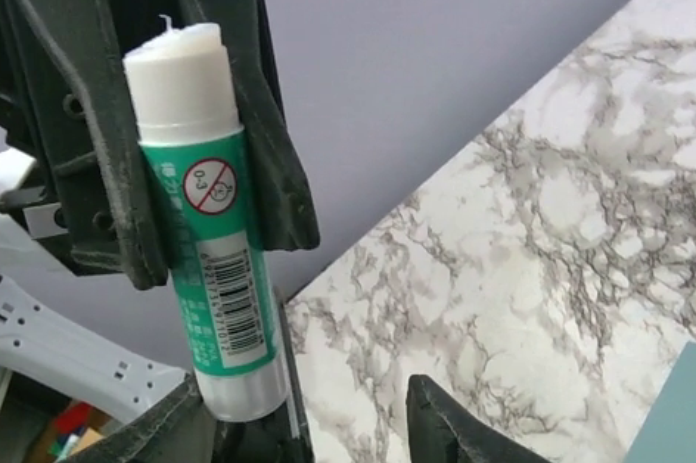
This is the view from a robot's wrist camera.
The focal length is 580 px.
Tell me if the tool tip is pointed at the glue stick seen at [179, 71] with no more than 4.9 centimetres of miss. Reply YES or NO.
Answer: NO.
